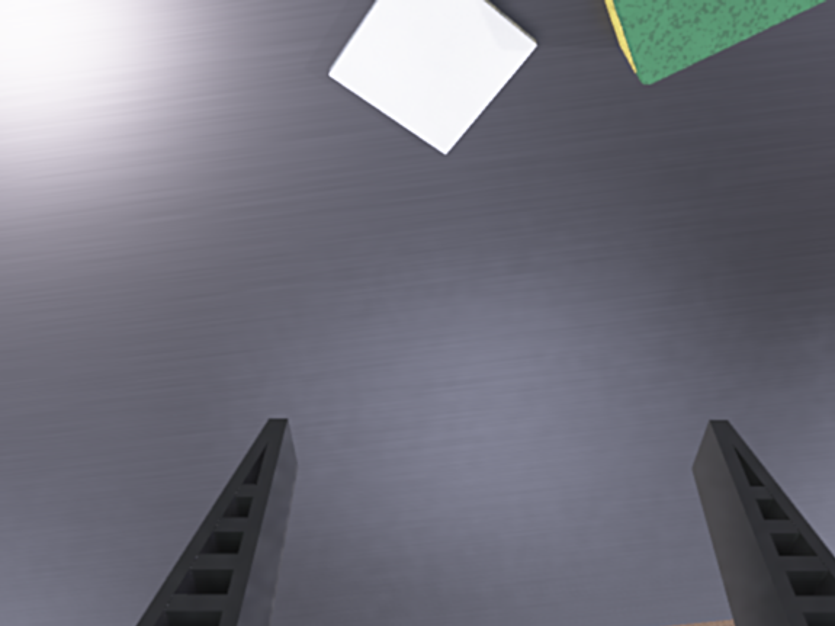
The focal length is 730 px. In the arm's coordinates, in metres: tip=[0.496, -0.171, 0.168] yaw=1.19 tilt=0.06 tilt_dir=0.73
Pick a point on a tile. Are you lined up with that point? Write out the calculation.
Tile: at (432, 63)
Going straight down, the gripper lands at: (450, 66)
Offset right in the image ≈ -0.007 m
Offset up in the image ≈ 0.001 m
Image right, in the arm's axes = (cos(yaw), sin(yaw)) = (cos(1.19), sin(1.19)) = (0.372, 0.928)
Image up, in the arm's axes = (-sin(yaw), cos(yaw)) = (-0.928, 0.372)
Move = offset right × image right + offset up × image up = -0.007 × (0.372, 0.928) + 0.001 × (-0.928, 0.372) = (-0.004, -0.006) m
New position = tip + move = (0.496, -0.171) + (-0.004, -0.006) = (0.492, -0.177) m
Length of the move = √((-0.004)² + (-0.006)²) = 0.007 m
Lined up (within 0.02 m)? 0.007 < 0.02, so yes
